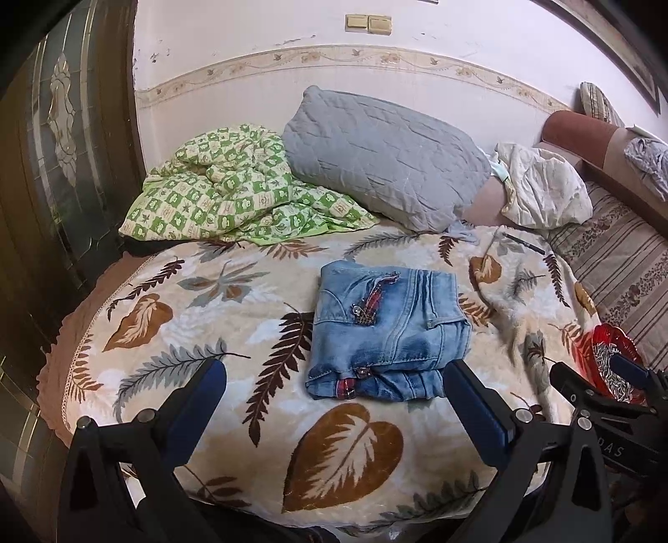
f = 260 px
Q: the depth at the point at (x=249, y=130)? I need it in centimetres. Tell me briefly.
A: It's about 69.5cm away.
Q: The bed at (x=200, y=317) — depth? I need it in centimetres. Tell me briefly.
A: I'd say 38.7cm.
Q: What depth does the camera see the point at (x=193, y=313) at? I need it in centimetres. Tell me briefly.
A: Estimated at 39.2cm.
